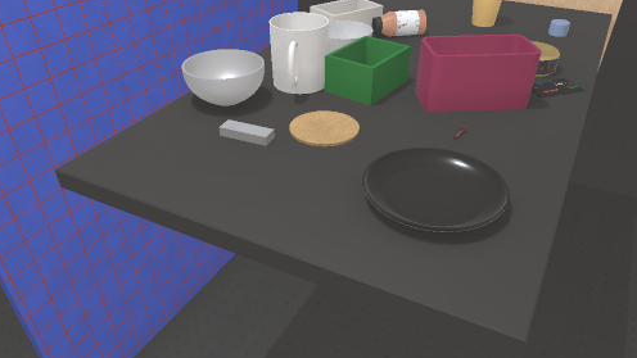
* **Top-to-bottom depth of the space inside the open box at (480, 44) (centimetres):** 7.9
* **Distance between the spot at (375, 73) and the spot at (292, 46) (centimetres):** 13.0
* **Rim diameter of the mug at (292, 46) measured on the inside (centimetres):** 8.8
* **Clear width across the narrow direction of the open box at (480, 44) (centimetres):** 7.4
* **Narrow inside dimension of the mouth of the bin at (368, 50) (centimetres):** 7.5
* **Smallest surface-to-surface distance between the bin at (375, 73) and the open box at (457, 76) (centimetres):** 3.0
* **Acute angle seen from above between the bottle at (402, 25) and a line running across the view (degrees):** 12
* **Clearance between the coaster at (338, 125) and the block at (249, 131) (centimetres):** 2.4
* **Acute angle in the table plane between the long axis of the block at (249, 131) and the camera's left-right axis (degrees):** 23
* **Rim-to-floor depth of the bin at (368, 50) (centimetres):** 5.2
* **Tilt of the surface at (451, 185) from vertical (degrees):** 90
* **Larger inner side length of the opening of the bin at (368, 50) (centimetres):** 10.4
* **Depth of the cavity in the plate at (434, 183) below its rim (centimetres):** 1.5
